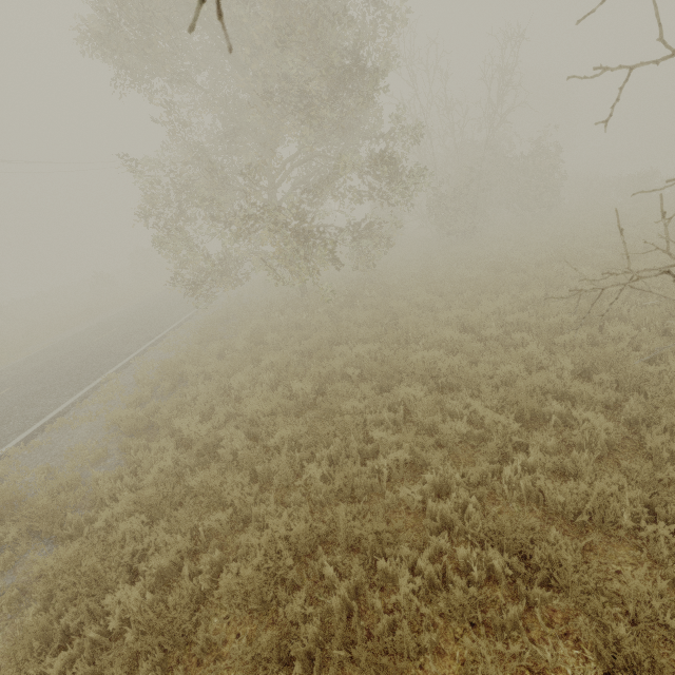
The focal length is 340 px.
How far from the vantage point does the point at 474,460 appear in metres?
5.29

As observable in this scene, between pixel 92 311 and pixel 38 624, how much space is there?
936 inches

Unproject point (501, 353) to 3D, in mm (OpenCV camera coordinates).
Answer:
(3552, 354, 7309)

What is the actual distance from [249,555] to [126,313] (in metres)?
20.6

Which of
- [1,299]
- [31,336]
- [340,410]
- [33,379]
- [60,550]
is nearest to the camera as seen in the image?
[60,550]

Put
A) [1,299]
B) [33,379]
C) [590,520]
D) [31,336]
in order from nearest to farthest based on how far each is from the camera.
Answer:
1. [590,520]
2. [33,379]
3. [31,336]
4. [1,299]

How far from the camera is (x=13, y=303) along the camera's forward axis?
106 ft

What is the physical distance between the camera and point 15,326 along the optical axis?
25.5m

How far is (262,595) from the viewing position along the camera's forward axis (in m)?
3.76

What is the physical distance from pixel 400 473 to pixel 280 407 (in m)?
2.70

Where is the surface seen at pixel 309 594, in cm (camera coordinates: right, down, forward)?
(-33, 301, 396)

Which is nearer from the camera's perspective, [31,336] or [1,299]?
[31,336]

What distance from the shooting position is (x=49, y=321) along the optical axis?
75.8ft

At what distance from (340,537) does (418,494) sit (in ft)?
3.75

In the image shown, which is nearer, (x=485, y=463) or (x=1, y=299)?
(x=485, y=463)

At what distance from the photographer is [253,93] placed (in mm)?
10680

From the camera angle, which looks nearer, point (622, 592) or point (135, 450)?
point (622, 592)

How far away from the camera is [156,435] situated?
25.3 feet

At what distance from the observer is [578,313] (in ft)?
26.8

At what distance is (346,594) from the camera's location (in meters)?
3.56
